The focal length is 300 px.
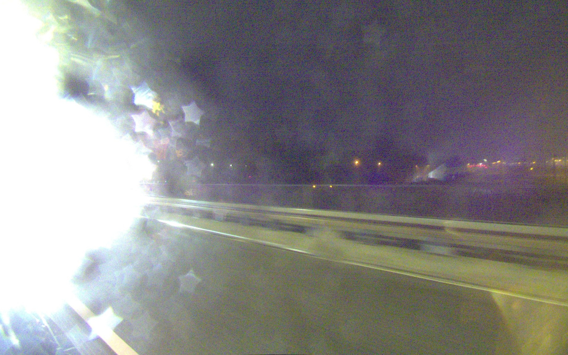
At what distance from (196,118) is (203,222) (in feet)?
25.5

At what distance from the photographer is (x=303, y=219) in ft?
22.2

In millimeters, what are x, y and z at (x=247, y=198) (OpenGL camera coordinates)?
(-1391, -903, -12804)

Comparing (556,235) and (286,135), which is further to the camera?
(556,235)

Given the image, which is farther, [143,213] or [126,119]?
[143,213]

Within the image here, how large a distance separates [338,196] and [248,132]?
7554mm

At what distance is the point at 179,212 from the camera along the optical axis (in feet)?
41.3

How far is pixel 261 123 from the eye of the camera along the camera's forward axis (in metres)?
2.48

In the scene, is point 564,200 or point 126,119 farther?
point 564,200

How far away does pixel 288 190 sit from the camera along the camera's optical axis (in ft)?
36.5

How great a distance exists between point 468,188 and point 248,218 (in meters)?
5.78

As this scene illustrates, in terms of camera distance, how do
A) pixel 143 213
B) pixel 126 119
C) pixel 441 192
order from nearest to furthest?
1. pixel 126 119
2. pixel 441 192
3. pixel 143 213

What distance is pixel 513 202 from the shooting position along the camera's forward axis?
6565 mm

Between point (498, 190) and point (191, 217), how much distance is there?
9330 mm

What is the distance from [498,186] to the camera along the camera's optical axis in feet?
22.2

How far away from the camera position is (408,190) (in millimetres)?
8160

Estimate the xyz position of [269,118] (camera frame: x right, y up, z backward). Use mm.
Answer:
(-81, 448, -2360)

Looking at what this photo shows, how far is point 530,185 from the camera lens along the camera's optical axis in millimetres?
6415

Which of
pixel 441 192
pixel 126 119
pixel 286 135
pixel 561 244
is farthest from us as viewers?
pixel 441 192

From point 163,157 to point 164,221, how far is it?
238ft

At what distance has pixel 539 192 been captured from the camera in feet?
20.5

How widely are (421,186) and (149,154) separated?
78.6 m

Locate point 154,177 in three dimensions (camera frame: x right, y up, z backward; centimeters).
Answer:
(-2708, -23, -6412)
